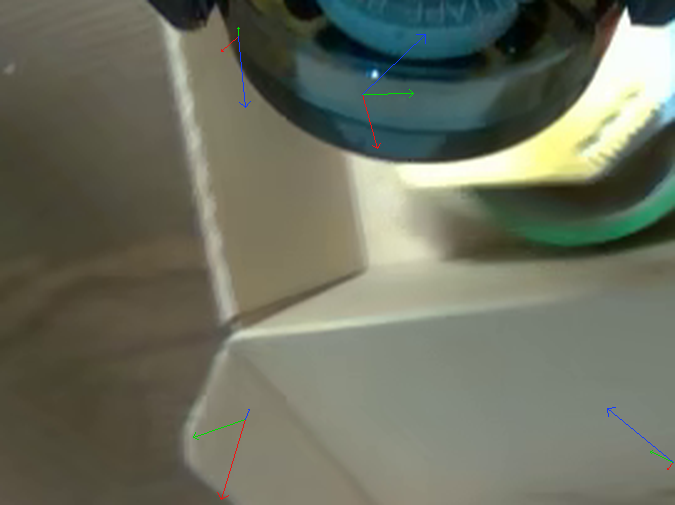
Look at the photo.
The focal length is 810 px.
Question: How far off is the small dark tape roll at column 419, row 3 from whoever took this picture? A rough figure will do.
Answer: 8 centimeters

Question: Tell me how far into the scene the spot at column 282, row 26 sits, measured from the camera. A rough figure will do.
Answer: 8 centimeters

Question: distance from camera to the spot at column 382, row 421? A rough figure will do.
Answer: 28 centimeters

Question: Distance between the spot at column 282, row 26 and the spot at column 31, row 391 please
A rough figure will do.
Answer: 44 centimeters

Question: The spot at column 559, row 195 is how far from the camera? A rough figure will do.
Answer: 26 centimeters

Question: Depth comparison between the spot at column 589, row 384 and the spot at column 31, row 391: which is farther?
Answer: the spot at column 31, row 391

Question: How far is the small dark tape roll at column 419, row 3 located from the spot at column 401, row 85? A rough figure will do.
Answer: 1 centimeter

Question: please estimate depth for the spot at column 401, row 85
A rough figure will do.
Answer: 8 centimeters

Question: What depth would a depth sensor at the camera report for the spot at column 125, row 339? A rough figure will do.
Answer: 44 centimeters

